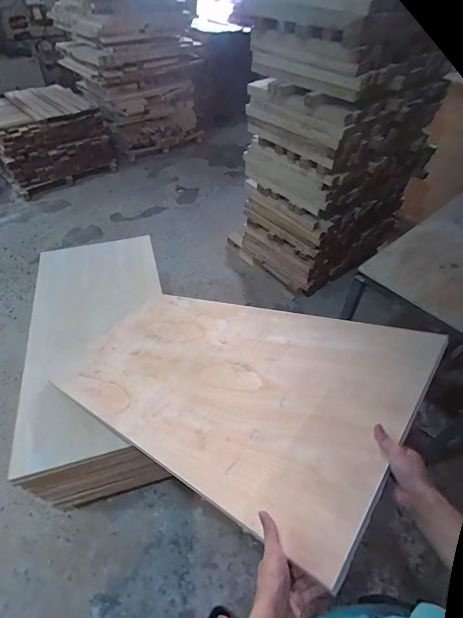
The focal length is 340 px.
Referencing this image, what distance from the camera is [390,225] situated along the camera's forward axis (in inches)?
100.50

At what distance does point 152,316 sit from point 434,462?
1.466 m

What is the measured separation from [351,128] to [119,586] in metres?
2.212

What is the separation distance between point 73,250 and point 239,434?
4.811 feet

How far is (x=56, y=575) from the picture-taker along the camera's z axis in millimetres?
1348

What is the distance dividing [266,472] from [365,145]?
5.690 feet

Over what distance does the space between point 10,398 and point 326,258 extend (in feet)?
6.824

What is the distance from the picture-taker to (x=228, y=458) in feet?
2.388

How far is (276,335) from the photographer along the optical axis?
102.4 centimetres

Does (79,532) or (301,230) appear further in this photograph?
(301,230)

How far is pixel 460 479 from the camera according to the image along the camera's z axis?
1.508 meters

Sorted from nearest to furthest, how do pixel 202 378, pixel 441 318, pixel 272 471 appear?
pixel 272 471 → pixel 202 378 → pixel 441 318

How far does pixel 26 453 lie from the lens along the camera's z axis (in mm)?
1170

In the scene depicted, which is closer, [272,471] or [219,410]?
[272,471]

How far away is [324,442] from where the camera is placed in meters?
0.676

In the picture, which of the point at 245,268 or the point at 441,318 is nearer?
the point at 441,318

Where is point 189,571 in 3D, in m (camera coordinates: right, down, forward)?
(-0.166, 1.044, 1.352)

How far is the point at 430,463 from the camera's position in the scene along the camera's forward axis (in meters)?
1.596

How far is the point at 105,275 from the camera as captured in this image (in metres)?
1.863

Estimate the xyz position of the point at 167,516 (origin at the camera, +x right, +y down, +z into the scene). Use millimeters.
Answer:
(-278, 903, 1482)

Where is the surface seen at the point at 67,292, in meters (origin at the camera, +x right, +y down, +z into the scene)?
(-0.877, -0.090, 1.816)

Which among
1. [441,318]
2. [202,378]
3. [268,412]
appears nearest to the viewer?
[268,412]

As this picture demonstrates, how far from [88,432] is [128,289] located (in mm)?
877
